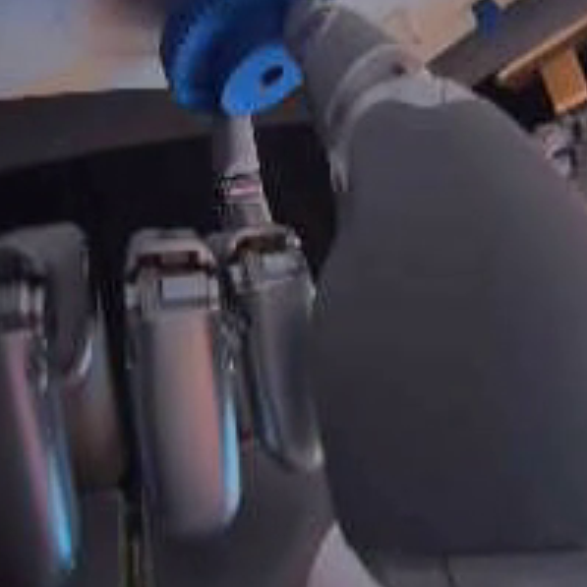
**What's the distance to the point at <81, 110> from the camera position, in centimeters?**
around 16.4 cm

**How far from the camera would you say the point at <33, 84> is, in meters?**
around 0.117 m

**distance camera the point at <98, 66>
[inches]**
around 5.0 in

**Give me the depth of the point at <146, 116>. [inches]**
around 8.0 in

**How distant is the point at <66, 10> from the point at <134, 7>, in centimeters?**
around 2.2 cm

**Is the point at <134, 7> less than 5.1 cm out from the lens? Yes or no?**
no

